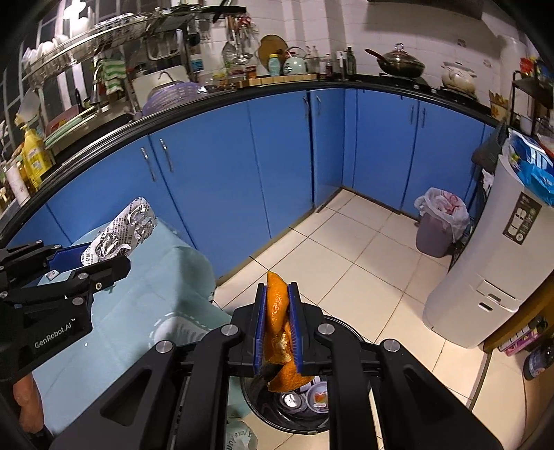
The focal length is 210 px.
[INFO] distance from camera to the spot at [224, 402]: 4.5cm
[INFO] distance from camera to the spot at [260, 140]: 79.5cm
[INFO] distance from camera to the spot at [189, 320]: 26.9cm
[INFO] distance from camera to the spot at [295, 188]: 109.3cm
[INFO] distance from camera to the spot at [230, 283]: 99.9cm
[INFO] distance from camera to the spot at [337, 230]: 119.6cm
